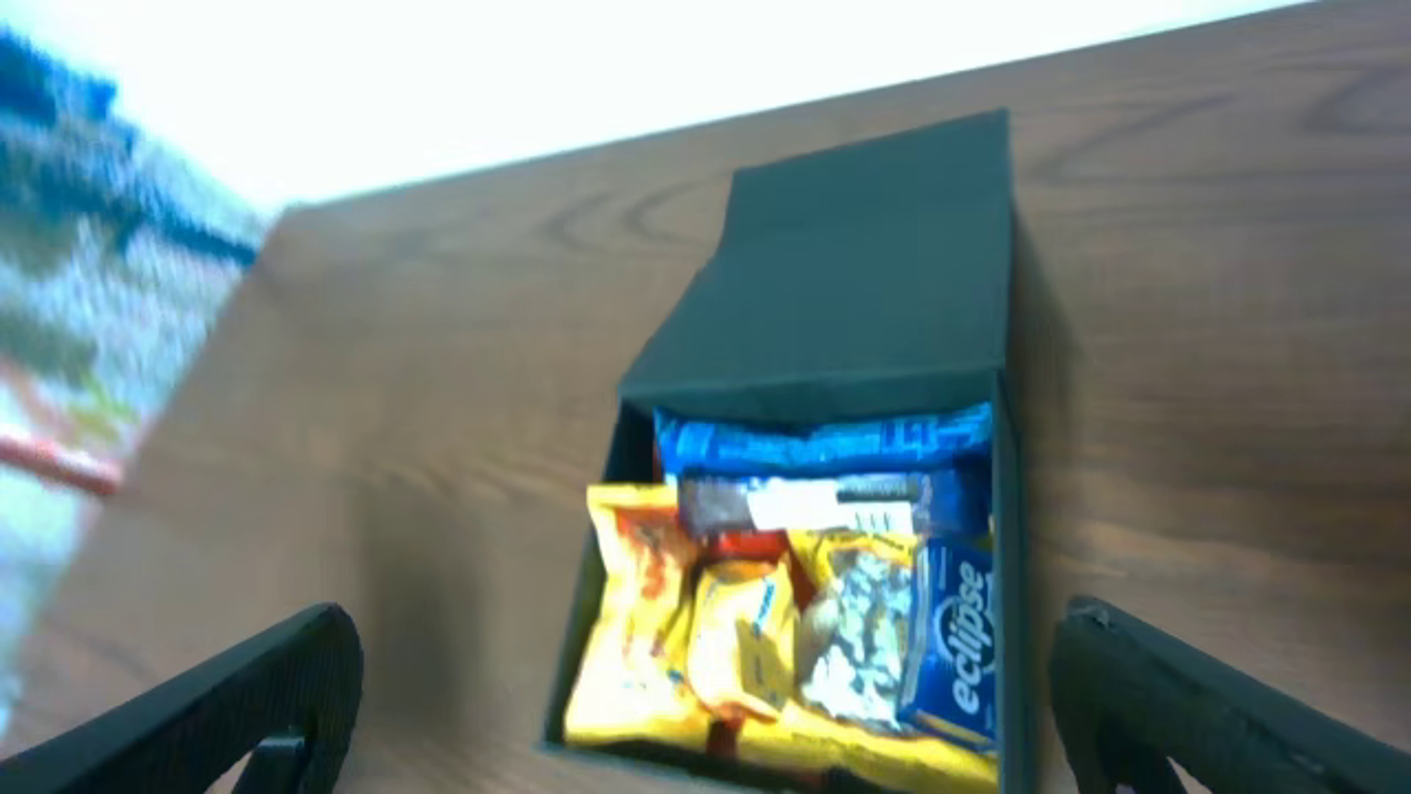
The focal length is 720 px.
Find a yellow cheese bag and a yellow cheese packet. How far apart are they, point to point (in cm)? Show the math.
Yellow cheese bag: at (633, 702), depth ≈ 31.8 cm
Yellow cheese packet: at (746, 614), depth ≈ 30.5 cm
Difference across the image ≈ 6.6 cm
Depth difference = 31.8 − 30.5 = 1.3 cm
Distance = √(difference across the image² + depth difference²) = √(6.6² + 1.3²) = 6.7 cm
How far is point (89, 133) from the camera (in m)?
0.779
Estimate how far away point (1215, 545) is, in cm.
30.5
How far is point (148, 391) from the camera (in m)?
0.836
